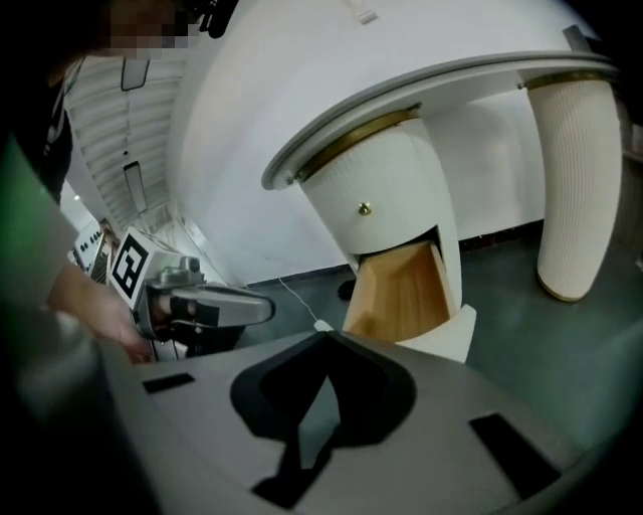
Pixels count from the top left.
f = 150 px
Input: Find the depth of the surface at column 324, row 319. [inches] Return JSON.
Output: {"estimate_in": 38.3}
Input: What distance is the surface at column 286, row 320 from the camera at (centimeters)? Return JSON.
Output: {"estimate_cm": 118.3}
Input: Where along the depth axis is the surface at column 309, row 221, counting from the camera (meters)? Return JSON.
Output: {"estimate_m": 1.073}
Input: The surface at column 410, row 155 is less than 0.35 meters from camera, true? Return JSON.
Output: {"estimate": true}
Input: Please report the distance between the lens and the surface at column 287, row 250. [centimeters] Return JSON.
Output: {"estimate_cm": 137.9}
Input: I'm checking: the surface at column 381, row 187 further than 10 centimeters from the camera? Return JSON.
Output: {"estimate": true}
